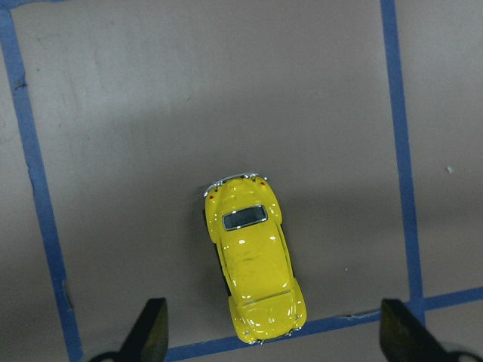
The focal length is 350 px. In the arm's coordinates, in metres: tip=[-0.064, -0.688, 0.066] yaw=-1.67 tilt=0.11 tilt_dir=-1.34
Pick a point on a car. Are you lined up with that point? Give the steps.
Car: at (253, 256)
Where the gripper would land: (257, 276)
Error right in the image ≈ -0.002 m
Error up in the image ≈ 0.012 m
Image right, in the arm's axes = (cos(yaw), sin(yaw)) = (cos(-1.67), sin(-1.67)) = (-0.099, -0.995)
Image up, in the arm's axes = (-sin(yaw), cos(yaw)) = (0.995, -0.099)
Move = error right × image right + error up × image up = -0.002 × (-0.099, -0.995) + 0.012 × (0.995, -0.099) = (0.012, 0.001) m
Goal = tip + move = (-0.064, -0.688) + (0.012, 0.001) = (-0.052, -0.687) m
Length of the move = √(0.012² + 0.001²) = 0.012 m
Lined up (within 0.02 m)? 0.012 < 0.02, so yes
